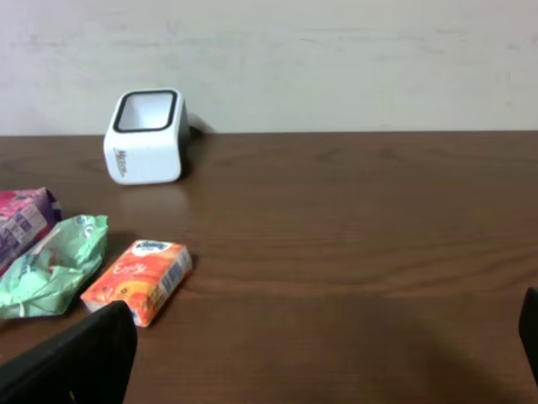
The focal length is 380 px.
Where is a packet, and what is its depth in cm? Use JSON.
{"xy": [33, 291], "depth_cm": 28.0}
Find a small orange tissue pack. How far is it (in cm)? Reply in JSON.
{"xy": [138, 282], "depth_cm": 29.5}
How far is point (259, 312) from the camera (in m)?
0.308
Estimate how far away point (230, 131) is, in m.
0.624
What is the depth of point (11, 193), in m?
0.355
